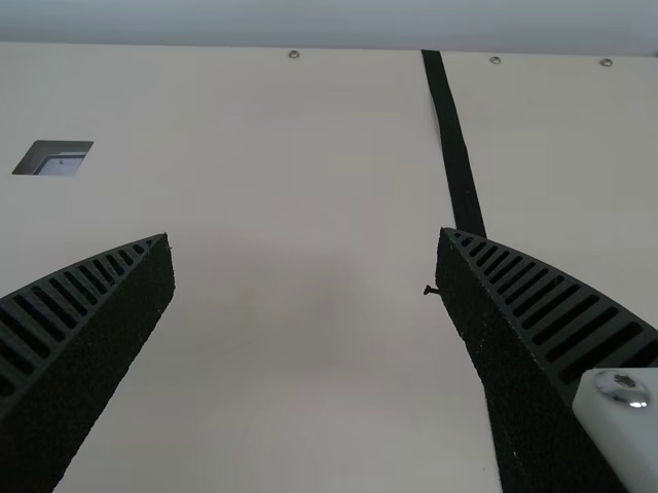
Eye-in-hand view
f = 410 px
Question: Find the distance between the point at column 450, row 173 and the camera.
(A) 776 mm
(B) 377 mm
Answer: (B)

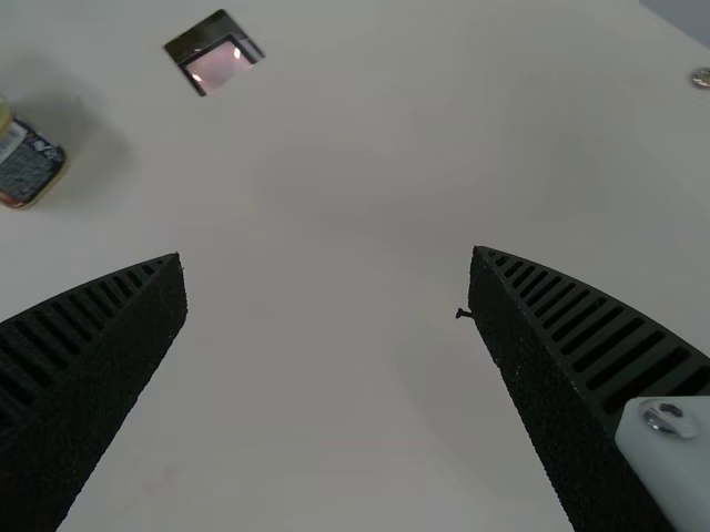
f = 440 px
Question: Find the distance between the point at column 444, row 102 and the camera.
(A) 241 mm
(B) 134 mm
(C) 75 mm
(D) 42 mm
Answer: (A)

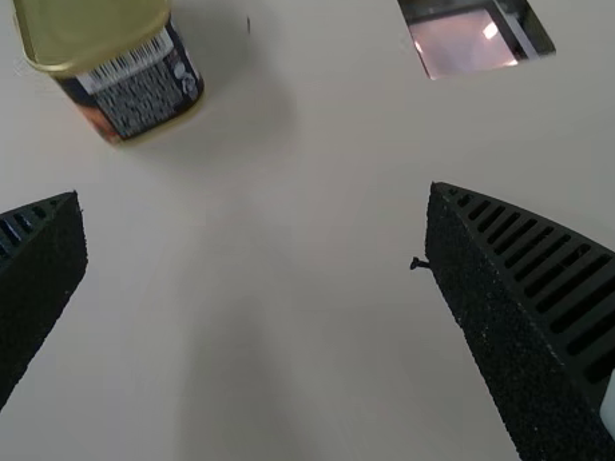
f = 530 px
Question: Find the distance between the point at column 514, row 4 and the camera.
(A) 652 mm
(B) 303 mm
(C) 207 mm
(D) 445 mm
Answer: (C)

